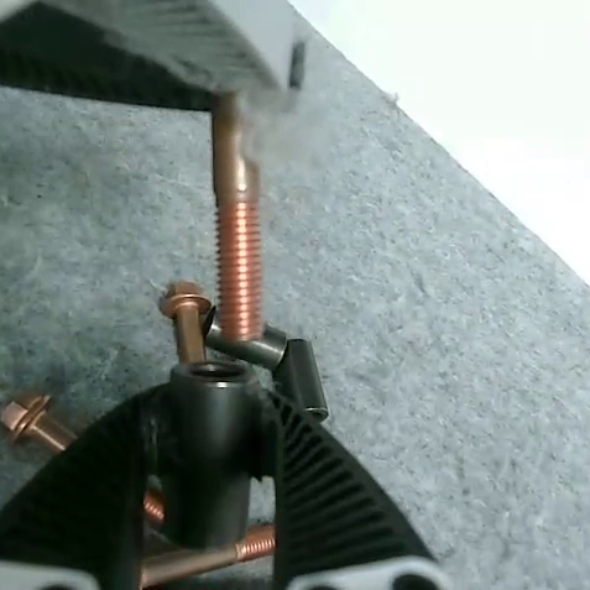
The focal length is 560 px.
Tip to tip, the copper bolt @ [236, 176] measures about 48 millimeters.
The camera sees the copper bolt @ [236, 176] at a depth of 113 millimeters.
